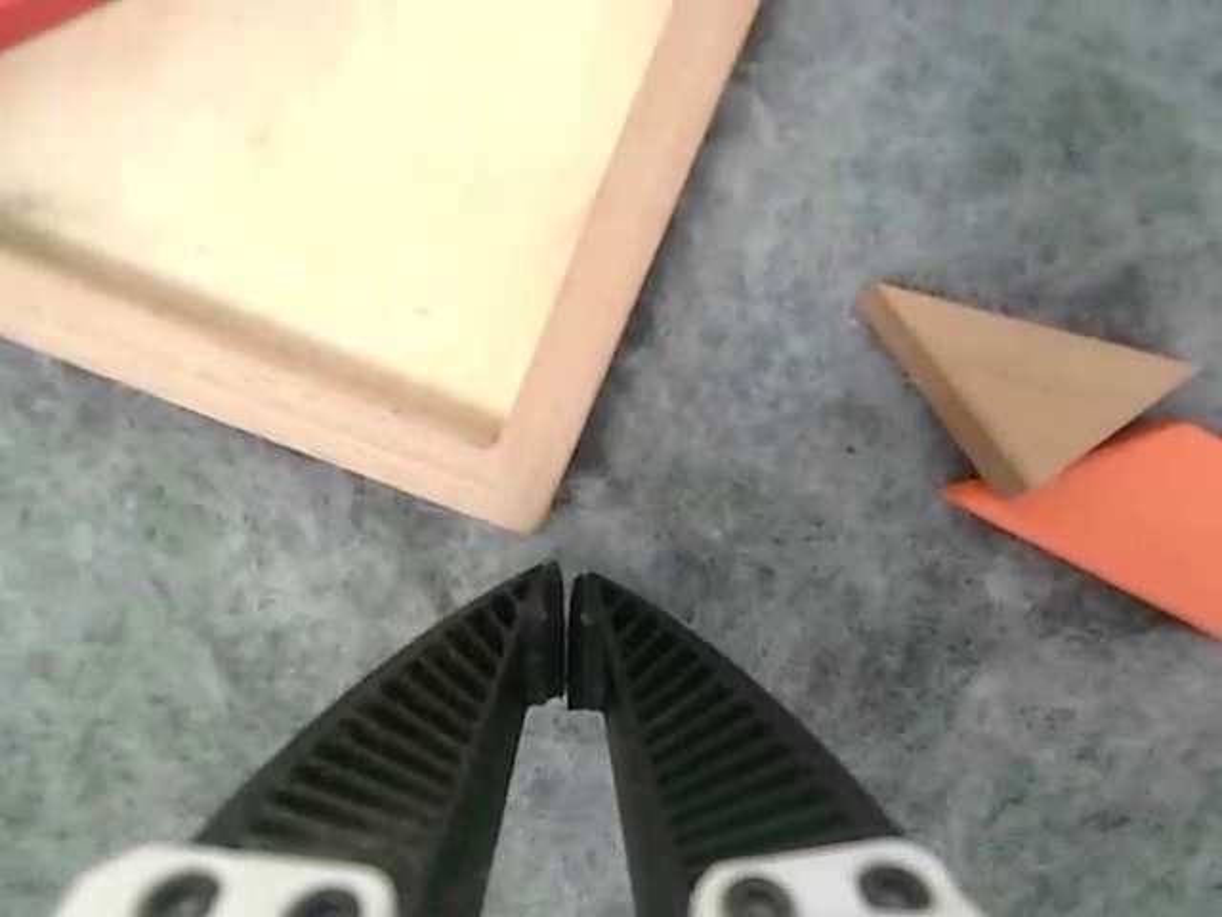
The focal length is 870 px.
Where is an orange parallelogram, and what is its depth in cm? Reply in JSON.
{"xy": [1131, 514], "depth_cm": 12.7}
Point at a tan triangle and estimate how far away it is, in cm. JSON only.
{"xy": [1024, 392], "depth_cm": 11.9}
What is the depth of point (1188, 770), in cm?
14.1
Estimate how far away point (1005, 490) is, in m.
0.121
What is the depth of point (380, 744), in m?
0.091
